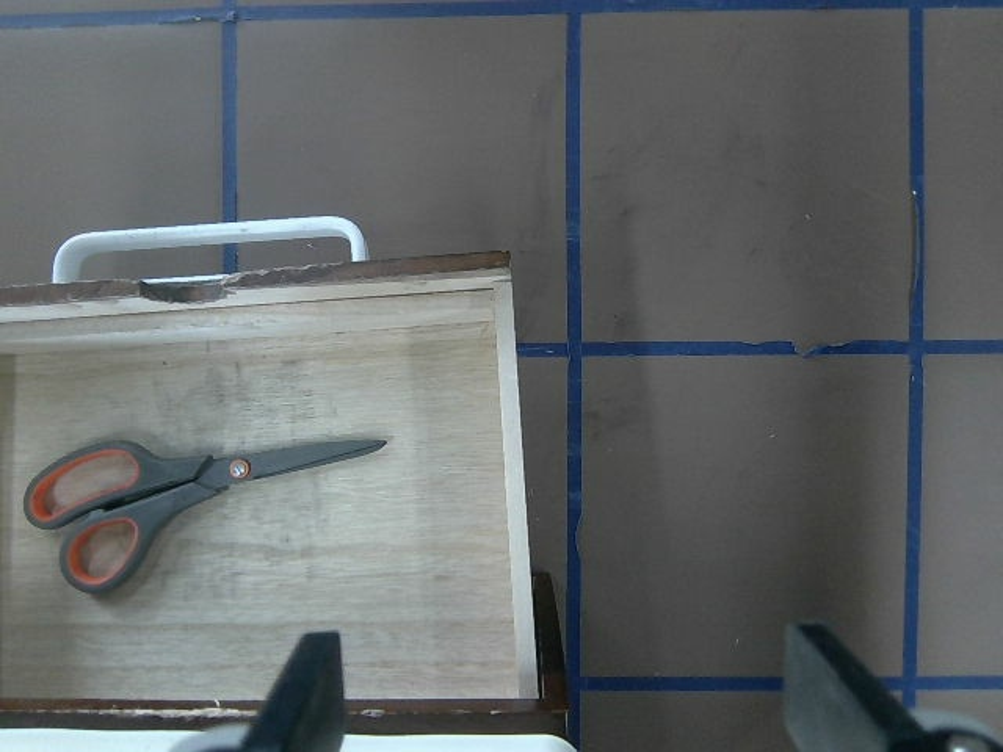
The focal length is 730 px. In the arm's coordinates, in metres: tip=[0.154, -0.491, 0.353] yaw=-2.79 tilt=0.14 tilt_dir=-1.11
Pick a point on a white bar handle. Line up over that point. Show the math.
White bar handle: at (82, 246)
Going straight down, the gripper lands at: (535, 476)
Error right in the picture ≈ -0.235 m
Error up in the picture ≈ 0.140 m
Picture right, in the arm's axes = (cos(yaw), sin(yaw)) = (cos(-2.79), sin(-2.79)) = (-0.939, -0.344)
Picture up, in the arm's axes = (-sin(yaw), cos(yaw)) = (0.344, -0.939)
Move = error right * picture right + error up * picture up = -0.235 * (-0.939, -0.344) + 0.140 * (0.344, -0.939) = (0.269, -0.051) m
New position = tip + move = (0.154, -0.491) + (0.269, -0.051) = (0.423, -0.542) m
Length of the move = sqrt(0.269^2 + (-0.051)^2) = 0.274 m
Lined up already (within 0.02 m)? 0.274 >= 0.02, so no
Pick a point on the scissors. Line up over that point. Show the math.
Scissors: at (116, 489)
Going straight down, the gripper lands at: (535, 476)
Error right in the picture ≈ -0.227 m
Error up in the picture ≈ 0.011 m
Picture right, in the arm's axes = (cos(yaw), sin(yaw)) = (cos(-2.79), sin(-2.79)) = (-0.939, -0.344)
Picture up, in the arm's axes = (-sin(yaw), cos(yaw)) = (0.344, -0.939)
Move = error right * picture right + error up * picture up = -0.227 * (-0.939, -0.344) + 0.011 * (0.344, -0.939) = (0.217, 0.068) m
New position = tip + move = (0.154, -0.491) + (0.217, 0.068) = (0.371, -0.423) m
Length of the move = sqrt(0.217^2 + 0.068^2) = 0.227 m
Lined up already (within 0.02 m)? 0.227 >= 0.02, so no
